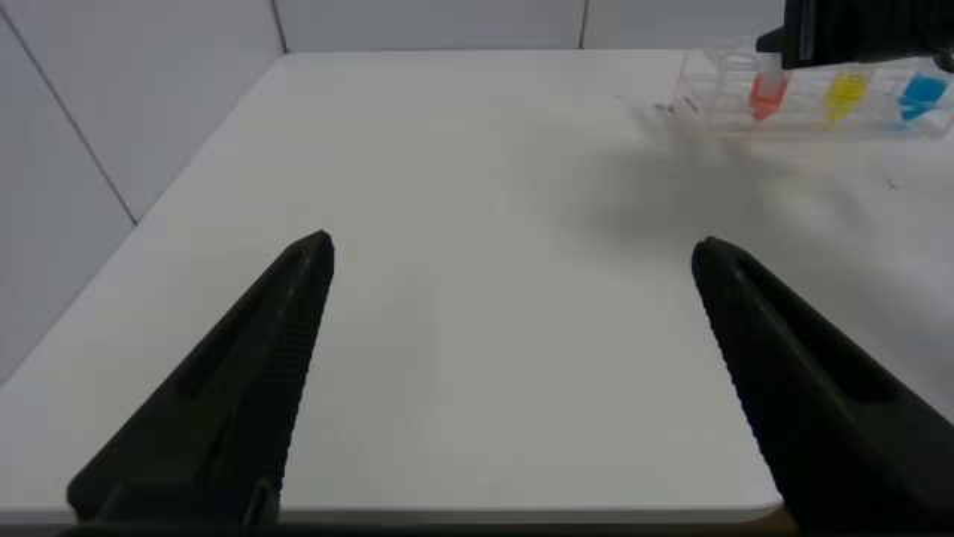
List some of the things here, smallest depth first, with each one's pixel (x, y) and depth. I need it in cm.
- blue liquid tube: [927, 85], 43.2 cm
- yellow liquid tube: [847, 90], 43.8 cm
- red liquid tube: [769, 87], 44.4 cm

